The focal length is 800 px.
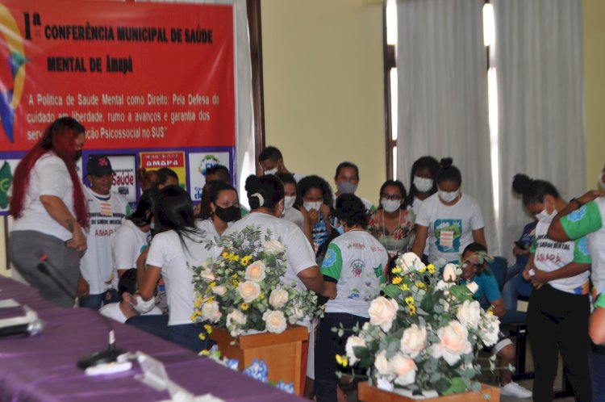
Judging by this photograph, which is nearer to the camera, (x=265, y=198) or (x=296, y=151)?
(x=265, y=198)

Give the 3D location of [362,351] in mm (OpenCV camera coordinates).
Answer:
(183, 459, 2441)

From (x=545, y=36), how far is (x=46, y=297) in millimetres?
4839

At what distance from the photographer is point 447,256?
5.49 m

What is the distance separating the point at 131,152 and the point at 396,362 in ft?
15.0

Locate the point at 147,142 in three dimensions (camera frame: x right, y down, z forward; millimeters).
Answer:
(-1271, -479, 6547)

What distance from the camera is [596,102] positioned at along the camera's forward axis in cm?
686

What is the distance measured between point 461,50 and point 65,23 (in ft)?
11.5

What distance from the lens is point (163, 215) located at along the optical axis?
3.73 meters

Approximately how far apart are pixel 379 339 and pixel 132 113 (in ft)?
14.8

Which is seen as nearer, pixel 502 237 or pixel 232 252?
pixel 232 252

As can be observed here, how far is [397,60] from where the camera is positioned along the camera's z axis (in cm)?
754

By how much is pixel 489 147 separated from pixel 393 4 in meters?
1.62

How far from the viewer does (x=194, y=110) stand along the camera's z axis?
6688 millimetres

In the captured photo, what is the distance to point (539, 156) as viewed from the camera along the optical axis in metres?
7.10

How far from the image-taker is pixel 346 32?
7.41m

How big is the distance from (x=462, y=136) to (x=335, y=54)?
140cm

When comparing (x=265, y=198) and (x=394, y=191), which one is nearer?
(x=265, y=198)

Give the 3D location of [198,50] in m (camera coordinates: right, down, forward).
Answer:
(-0.87, -1.26, 6.69)

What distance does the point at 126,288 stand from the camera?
4309 millimetres

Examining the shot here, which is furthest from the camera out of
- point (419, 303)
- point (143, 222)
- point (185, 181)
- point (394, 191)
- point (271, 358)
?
point (185, 181)

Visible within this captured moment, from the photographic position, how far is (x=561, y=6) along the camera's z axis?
22.7ft

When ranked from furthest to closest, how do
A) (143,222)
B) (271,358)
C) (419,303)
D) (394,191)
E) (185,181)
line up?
(185,181) → (394,191) → (143,222) → (271,358) → (419,303)
